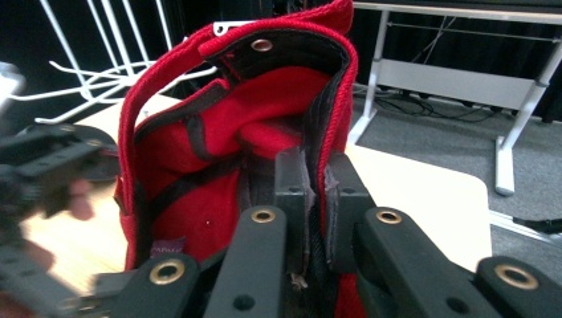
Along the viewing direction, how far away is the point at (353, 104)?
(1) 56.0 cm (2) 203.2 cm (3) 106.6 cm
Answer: (2) 203.2 cm
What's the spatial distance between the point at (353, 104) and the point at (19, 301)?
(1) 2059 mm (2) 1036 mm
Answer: (1) 2059 mm
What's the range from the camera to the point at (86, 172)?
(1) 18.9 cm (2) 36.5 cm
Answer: (1) 18.9 cm
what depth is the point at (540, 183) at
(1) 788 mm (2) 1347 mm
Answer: (2) 1347 mm
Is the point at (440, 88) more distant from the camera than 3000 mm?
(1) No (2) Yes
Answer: (1) No
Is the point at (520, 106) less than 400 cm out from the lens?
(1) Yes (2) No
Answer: (1) Yes
